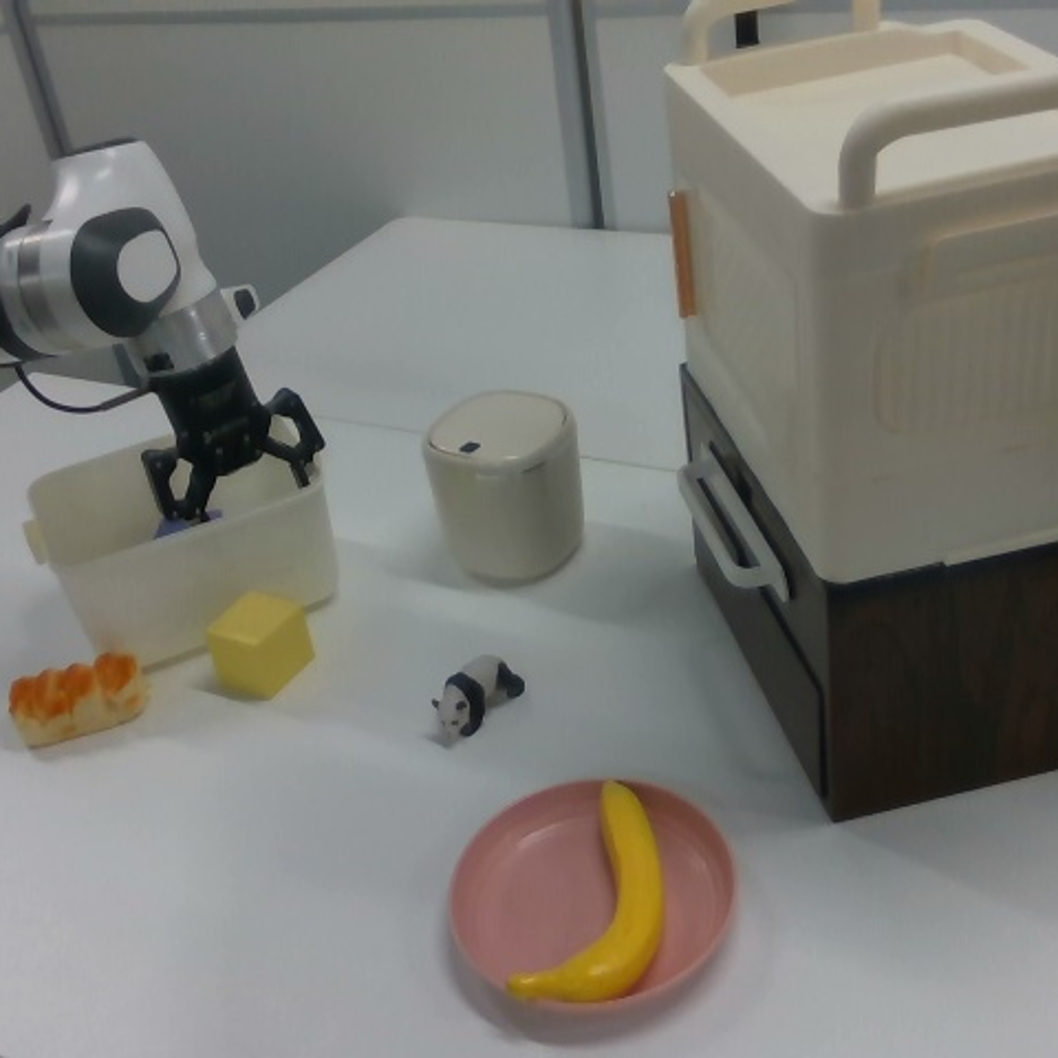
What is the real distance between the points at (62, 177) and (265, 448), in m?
0.277
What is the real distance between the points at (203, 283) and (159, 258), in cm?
7.7
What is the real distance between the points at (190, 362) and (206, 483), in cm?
11.6
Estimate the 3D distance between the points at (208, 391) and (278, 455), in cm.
9.5
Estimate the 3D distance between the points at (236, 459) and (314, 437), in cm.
7.1
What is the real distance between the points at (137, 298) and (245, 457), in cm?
21.5
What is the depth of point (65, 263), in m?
0.947
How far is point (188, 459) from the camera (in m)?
1.136
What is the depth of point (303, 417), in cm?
117.4
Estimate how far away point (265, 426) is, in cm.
116.1
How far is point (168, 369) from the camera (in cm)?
107.8
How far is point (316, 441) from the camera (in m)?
1.187
